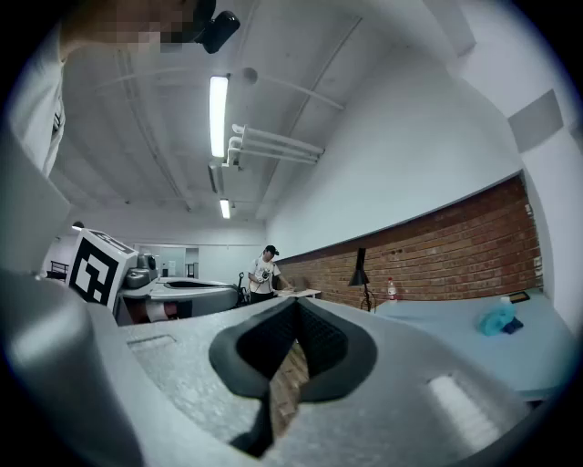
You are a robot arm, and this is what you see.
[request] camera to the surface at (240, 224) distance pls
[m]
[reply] Depth: 4.938 metres.
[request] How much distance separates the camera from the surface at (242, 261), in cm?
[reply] 462.5 centimetres or so.
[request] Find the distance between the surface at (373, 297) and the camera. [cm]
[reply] Roughly 124.9 centimetres from the viewpoint.
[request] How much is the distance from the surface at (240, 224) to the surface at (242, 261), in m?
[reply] Somewhere around 1.351 metres.
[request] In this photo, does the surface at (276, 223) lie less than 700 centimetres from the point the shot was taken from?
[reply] yes
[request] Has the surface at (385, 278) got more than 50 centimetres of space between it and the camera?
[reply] yes
